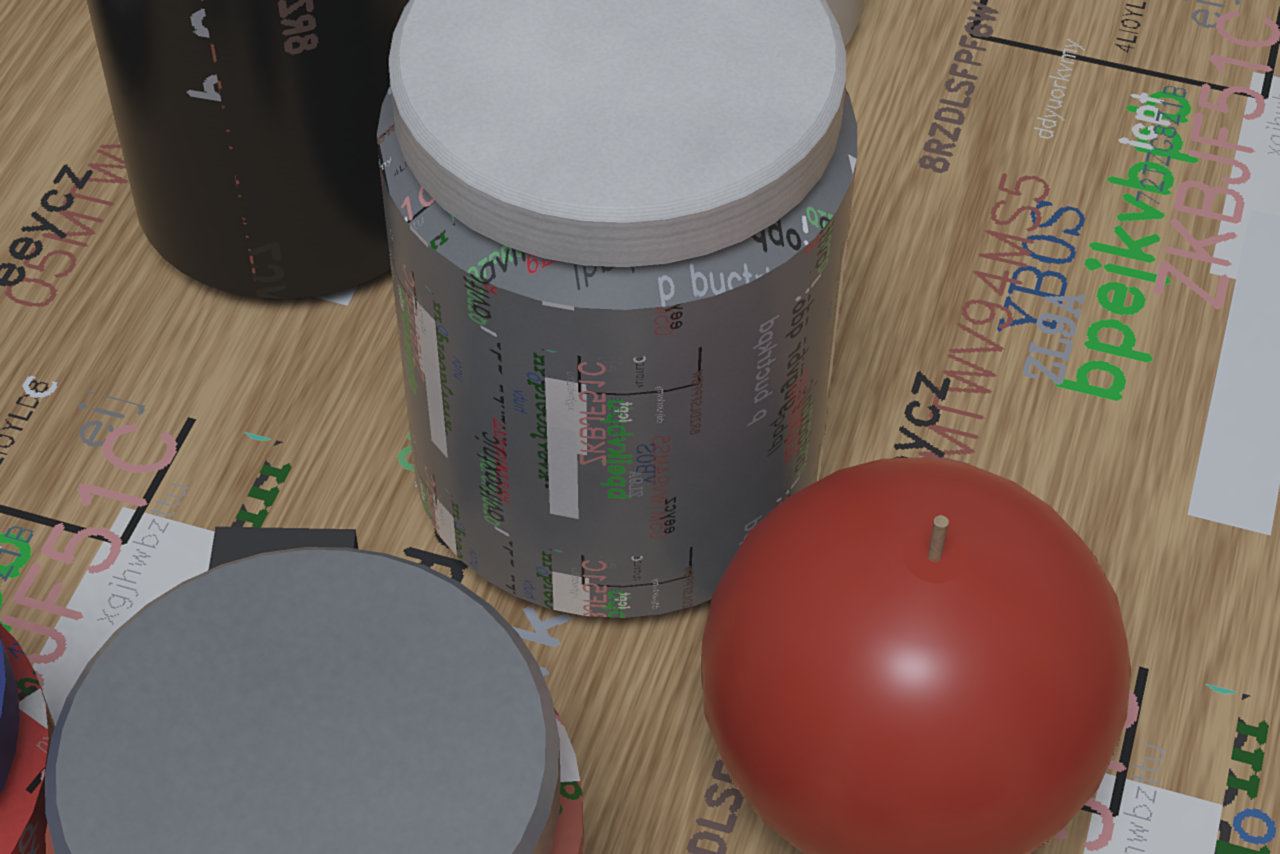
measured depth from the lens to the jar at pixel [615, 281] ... 39.3 cm.
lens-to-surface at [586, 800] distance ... 44.9 cm.
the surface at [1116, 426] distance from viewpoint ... 50.9 cm.
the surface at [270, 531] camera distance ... 45.4 cm.
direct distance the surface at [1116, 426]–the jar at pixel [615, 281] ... 16.1 cm.
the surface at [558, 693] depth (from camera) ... 46.4 cm.
